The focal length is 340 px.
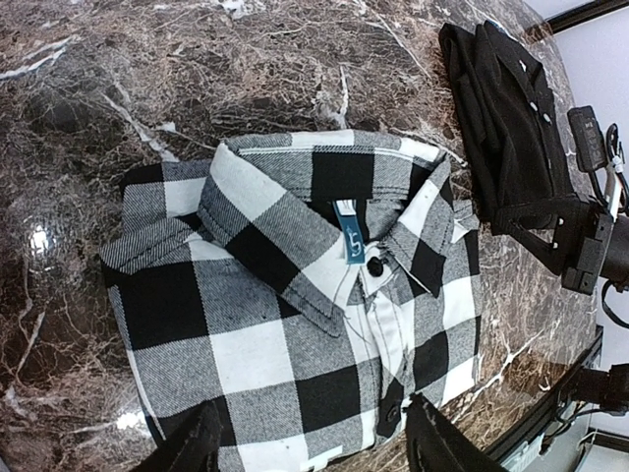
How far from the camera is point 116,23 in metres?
0.166

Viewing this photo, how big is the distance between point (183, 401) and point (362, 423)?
0.360ft

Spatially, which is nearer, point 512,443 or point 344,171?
point 344,171

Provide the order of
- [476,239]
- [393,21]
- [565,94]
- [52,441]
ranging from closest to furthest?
1. [52,441]
2. [476,239]
3. [393,21]
4. [565,94]

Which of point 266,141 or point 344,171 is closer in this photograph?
point 266,141

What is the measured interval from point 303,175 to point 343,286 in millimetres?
63

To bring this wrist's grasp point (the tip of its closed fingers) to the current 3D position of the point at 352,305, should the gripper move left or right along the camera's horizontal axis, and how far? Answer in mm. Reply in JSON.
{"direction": "right", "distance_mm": 24}

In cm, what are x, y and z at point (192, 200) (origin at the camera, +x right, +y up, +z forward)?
(-5.9, 1.9, 16.6)

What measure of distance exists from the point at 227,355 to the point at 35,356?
118 mm

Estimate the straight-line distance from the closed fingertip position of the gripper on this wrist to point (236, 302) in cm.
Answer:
7.9

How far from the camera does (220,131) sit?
19.8cm

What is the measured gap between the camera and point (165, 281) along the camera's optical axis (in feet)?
0.479

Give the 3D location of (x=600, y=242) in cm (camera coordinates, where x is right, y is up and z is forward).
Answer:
(22.2, -0.4, 18.7)

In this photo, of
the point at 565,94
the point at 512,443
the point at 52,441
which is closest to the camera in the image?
the point at 52,441

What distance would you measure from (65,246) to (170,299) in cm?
7.6

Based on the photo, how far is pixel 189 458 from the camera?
6.2 cm

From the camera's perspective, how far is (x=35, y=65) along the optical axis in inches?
5.64

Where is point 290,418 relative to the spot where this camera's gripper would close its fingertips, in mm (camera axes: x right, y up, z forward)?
(-11, -44, 73)

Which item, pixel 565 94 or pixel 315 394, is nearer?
pixel 315 394

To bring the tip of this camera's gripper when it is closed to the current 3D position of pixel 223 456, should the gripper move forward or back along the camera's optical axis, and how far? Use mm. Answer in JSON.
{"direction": "back", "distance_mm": 19}

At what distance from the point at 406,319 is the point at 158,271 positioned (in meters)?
0.146

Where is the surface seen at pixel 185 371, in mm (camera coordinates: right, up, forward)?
(-57, -63, 144)

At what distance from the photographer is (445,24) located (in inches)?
11.29

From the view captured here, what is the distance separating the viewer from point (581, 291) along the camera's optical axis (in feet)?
0.662

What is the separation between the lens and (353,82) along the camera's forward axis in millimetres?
245

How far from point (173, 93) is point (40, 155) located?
9.0cm

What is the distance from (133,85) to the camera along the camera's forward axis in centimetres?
17.3
